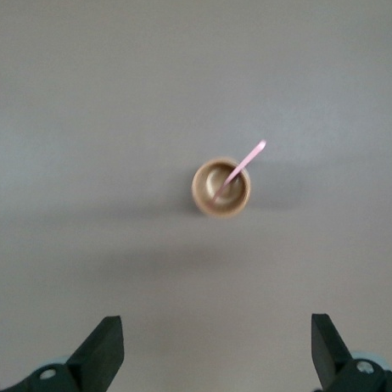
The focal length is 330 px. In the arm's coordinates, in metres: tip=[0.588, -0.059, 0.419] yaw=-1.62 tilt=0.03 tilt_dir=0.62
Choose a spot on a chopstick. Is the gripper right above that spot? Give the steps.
Chopstick: pixel (240, 167)
Going straight down, the gripper lands at: (235, 213)
Error right in the image: about 0.011 m
Error up in the image: about 0.079 m
Image right, in the arm's axes = (cos(yaw), sin(yaw)) = (cos(-1.62), sin(-1.62)) = (-0.049, -0.999)
Image up, in the arm's axes = (-sin(yaw), cos(yaw)) = (0.999, -0.049)
Move = error right * image right + error up * image up = 0.011 * (-0.049, -0.999) + 0.079 * (0.999, -0.049) = (0.078, -0.015) m
Target = tip + move = (0.588, -0.059) + (0.078, -0.015) = (0.666, -0.074) m
Length of the move = sqrt(0.078^2 + (-0.015)^2) = 0.079 m
Lined up (within 0.02 m)? 0.079 >= 0.02, so no
